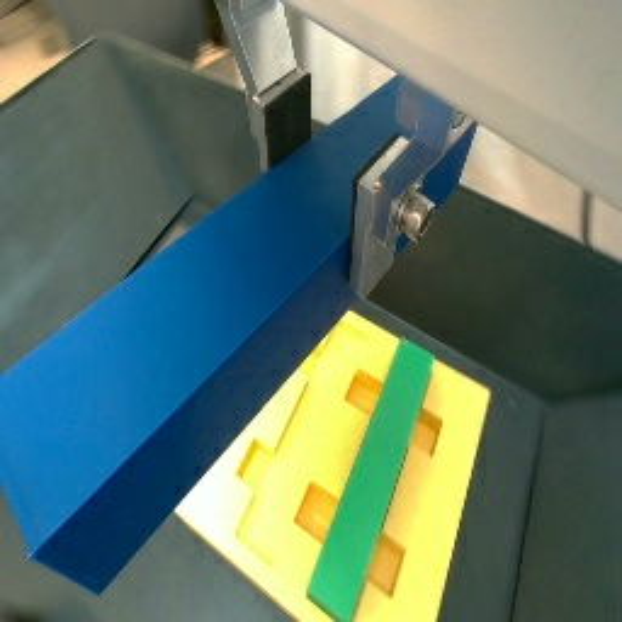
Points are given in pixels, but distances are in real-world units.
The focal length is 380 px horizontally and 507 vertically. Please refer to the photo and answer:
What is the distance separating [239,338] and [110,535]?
0.051m

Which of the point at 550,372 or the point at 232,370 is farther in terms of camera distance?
the point at 550,372

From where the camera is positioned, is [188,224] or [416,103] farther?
[188,224]

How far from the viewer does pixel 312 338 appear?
0.147 meters

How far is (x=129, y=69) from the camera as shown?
52.9 cm

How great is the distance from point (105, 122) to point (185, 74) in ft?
0.442

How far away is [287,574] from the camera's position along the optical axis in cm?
32.0

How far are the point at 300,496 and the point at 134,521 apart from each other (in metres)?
0.266

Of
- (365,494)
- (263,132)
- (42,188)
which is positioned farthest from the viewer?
(42,188)

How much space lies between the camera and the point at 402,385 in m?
0.366

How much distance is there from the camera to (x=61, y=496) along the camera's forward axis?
0.086 m

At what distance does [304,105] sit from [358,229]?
0.052 metres

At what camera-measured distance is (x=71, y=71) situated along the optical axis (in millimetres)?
503

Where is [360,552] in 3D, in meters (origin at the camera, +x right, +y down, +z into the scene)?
(0.045, 0.146, 0.302)

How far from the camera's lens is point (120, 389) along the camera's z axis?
100 millimetres

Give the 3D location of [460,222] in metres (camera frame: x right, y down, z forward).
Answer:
(0.164, -0.070, 0.396)

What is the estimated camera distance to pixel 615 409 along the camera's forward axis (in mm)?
378

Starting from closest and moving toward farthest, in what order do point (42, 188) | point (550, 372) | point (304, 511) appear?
point (304, 511), point (550, 372), point (42, 188)

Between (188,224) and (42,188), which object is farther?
(188,224)

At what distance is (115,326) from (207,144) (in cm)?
45.6

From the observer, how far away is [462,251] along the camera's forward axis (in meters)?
0.408

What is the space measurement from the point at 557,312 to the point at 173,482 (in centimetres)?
40.7

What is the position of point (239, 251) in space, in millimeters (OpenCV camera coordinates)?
(-22, -15, 129)
